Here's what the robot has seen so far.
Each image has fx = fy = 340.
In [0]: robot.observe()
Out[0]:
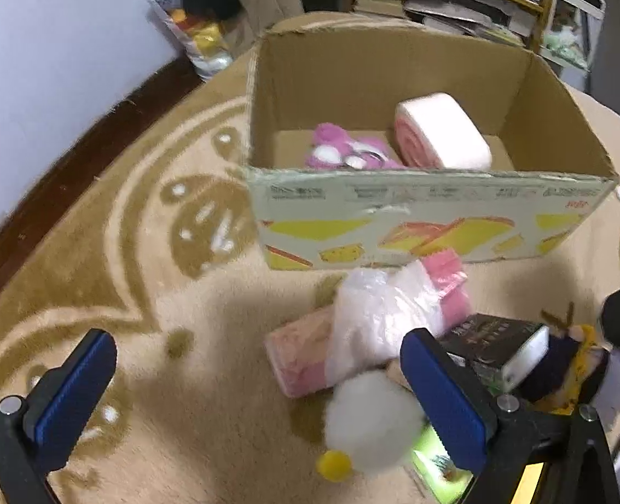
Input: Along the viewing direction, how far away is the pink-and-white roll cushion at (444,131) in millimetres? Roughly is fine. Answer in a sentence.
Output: The distance between the lens and the pink-and-white roll cushion at (444,131) is 233 millimetres.
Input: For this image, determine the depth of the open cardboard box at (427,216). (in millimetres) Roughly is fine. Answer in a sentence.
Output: The depth at the open cardboard box at (427,216) is 180 millimetres.
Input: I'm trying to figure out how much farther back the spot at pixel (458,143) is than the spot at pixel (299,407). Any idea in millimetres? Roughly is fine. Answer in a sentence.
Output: The spot at pixel (458,143) is more remote from the camera than the spot at pixel (299,407) by 37 millimetres.
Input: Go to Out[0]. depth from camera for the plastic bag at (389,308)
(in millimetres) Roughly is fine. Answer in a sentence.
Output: Looking through the camera, the plastic bag at (389,308) is about 205 millimetres away.
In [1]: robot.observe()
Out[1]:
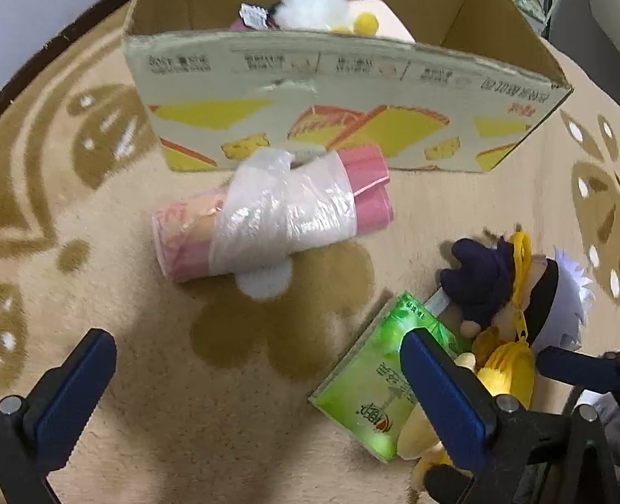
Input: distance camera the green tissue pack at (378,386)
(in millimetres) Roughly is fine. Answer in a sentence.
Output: The distance from the camera to the green tissue pack at (378,386) is 151 millimetres.
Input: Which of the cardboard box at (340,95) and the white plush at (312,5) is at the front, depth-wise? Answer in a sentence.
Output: Between the cardboard box at (340,95) and the white plush at (312,5), the one closer to the camera is the cardboard box.
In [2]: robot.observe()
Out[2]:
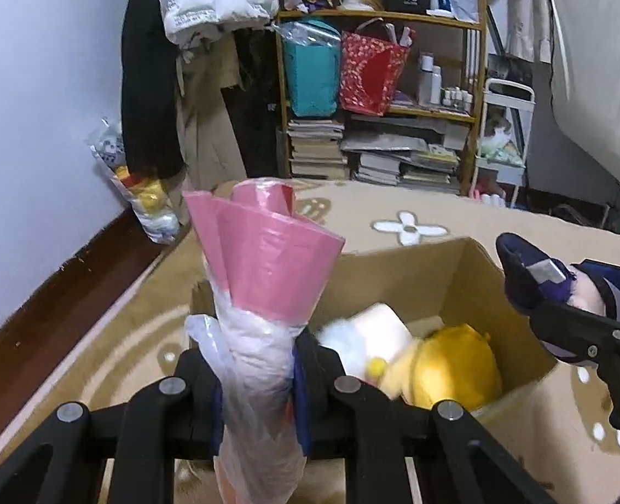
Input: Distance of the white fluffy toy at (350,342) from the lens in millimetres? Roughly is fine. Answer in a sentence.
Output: Measured from the camera, the white fluffy toy at (350,342) is 247 millimetres away.
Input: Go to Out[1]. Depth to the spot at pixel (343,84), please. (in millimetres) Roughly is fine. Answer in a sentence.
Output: The spot at pixel (343,84) lies at roughly 139 millimetres from the camera.
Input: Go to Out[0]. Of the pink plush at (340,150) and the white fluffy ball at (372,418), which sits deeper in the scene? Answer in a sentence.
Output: Ranking the pink plush at (340,150) and the white fluffy ball at (372,418) by depth, the farther comes out as the pink plush.
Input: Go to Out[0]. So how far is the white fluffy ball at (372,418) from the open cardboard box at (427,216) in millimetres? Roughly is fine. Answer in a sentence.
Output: The white fluffy ball at (372,418) and the open cardboard box at (427,216) sit about 109 millimetres from each other.
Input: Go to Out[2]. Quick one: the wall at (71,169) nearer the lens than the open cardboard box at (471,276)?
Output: No.
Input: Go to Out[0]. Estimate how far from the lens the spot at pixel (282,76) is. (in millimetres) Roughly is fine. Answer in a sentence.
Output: From where the picture was taken, the spot at pixel (282,76) is about 245 millimetres away.
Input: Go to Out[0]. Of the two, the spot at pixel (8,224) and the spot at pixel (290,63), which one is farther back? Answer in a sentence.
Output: Comparing how far the spot at pixel (8,224) and the spot at pixel (290,63) are from the camera, the farther is the spot at pixel (8,224).
